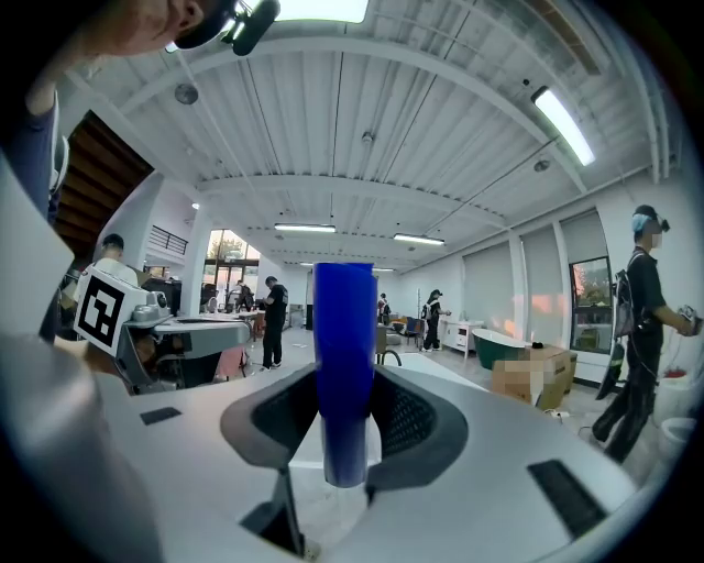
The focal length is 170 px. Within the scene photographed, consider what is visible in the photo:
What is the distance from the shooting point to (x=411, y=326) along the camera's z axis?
467.2cm

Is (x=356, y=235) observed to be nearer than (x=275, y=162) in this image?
No

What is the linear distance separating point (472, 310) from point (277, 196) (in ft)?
16.444

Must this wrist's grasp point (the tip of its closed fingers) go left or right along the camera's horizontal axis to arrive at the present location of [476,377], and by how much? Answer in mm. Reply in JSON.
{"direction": "right", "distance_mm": 2138}

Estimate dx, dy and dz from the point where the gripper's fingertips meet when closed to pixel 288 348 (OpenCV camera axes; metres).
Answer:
(-1.406, 1.530, 3.601)

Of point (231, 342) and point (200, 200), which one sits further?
point (200, 200)

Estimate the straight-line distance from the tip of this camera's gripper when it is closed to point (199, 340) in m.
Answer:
0.135

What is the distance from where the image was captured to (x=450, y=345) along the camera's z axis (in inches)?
141.37

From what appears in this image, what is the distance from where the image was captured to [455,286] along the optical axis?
4.186m

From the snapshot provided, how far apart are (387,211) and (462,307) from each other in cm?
322.4

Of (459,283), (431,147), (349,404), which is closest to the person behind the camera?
(349,404)

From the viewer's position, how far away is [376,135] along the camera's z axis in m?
1.409

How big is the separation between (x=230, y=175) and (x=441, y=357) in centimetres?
517.6

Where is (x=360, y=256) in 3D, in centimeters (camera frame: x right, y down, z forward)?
(42.1, -85.7, 555.6)

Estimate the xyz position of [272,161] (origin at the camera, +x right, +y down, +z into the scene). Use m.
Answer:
(-0.974, -1.565, 1.759)

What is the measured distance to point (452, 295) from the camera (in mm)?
4285

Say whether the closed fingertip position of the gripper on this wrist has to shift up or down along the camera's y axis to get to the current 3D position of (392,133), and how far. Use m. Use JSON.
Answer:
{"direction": "up", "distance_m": 1.605}

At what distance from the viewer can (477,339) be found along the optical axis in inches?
101.87

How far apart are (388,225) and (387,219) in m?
0.289

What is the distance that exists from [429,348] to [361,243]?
129.15 inches

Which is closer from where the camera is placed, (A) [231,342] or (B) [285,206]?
(A) [231,342]

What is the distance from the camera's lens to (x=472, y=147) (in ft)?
4.262

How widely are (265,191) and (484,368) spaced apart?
16.384 feet

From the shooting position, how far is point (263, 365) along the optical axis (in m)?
2.233

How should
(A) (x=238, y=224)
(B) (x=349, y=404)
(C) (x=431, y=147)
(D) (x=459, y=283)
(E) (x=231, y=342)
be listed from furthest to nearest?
(D) (x=459, y=283) → (A) (x=238, y=224) → (C) (x=431, y=147) → (E) (x=231, y=342) → (B) (x=349, y=404)

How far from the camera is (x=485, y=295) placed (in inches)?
128.65

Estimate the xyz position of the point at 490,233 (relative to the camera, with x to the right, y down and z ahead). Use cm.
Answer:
(309.4, -105.4, 288.9)
